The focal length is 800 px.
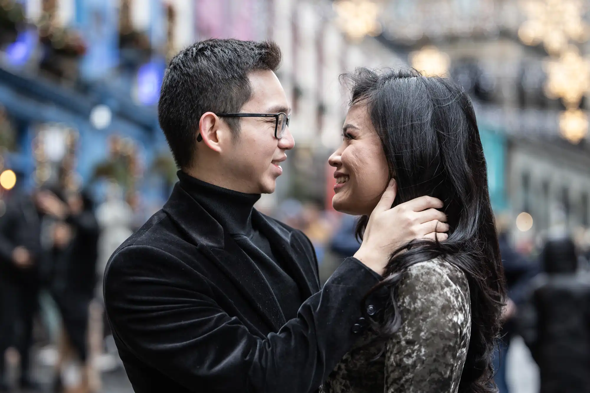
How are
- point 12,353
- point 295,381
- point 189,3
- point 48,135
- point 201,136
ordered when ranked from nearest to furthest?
point 295,381 → point 201,136 → point 12,353 → point 48,135 → point 189,3

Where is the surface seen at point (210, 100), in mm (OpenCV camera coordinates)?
(-262, -295, 2469)

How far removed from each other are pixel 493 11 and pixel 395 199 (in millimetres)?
47488

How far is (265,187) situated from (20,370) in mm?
6560

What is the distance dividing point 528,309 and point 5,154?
21.8ft

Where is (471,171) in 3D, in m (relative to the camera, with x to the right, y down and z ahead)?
(0.55, -0.08, 2.48)

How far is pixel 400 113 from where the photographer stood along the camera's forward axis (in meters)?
2.42

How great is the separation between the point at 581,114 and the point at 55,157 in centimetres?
1406

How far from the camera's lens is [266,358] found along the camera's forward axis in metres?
2.12

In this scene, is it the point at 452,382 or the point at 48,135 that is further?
the point at 48,135

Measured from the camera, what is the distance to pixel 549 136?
5612 centimetres

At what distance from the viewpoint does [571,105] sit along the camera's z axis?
2044 centimetres

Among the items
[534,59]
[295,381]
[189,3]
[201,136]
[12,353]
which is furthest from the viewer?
[534,59]

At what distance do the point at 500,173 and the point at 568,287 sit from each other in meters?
37.7

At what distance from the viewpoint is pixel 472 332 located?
8.31ft

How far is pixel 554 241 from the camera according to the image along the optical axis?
6875 mm

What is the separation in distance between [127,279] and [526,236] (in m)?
30.0

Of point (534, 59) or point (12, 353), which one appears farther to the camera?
point (534, 59)

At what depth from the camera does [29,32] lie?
11680 millimetres

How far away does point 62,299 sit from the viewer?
7684 millimetres

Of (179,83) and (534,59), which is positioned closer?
(179,83)

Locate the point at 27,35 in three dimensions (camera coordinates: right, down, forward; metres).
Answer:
(-3.93, -2.36, 11.74)

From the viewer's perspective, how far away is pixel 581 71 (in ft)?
61.6
